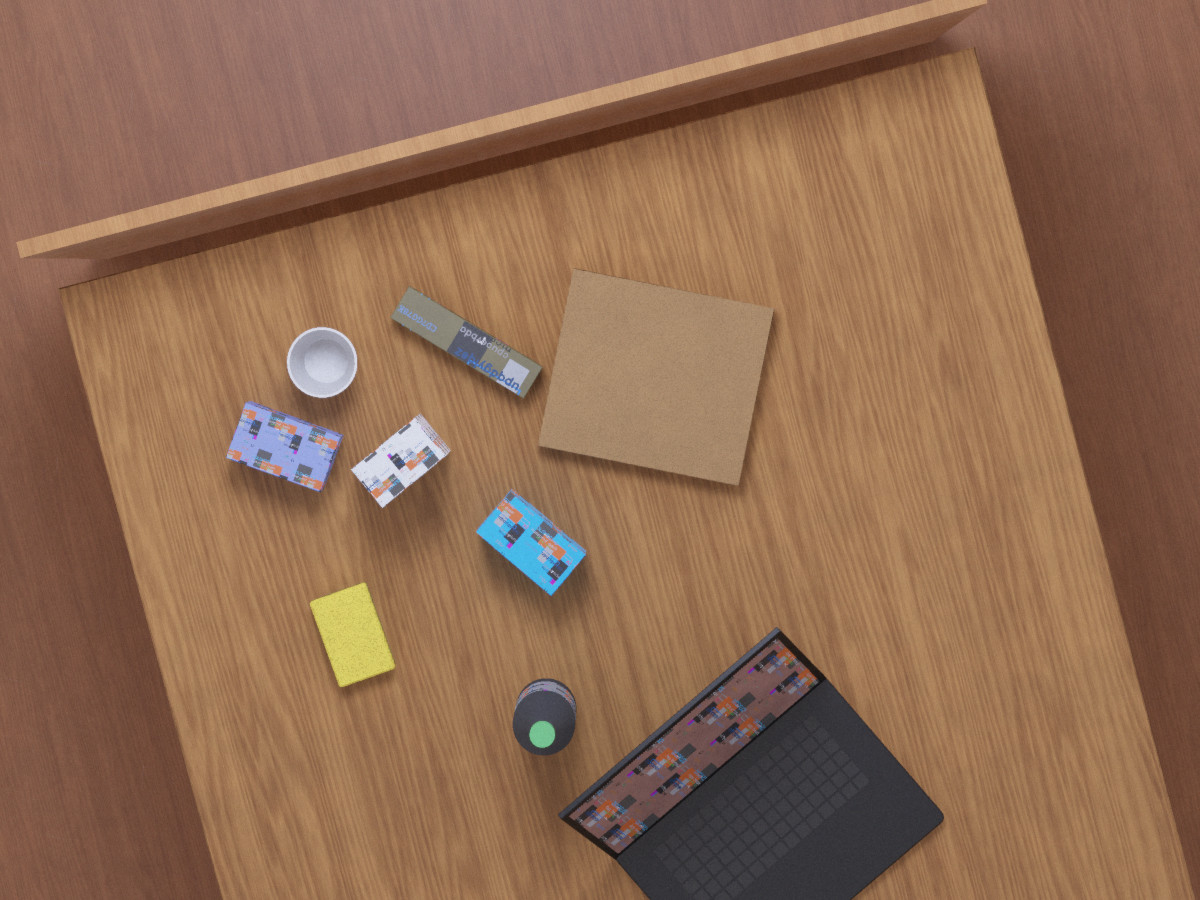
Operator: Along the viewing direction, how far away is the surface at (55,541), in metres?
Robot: 6.01
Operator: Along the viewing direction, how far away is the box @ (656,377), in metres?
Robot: 5.27
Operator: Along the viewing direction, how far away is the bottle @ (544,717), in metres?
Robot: 5.07
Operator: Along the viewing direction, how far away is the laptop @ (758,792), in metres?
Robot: 5.31
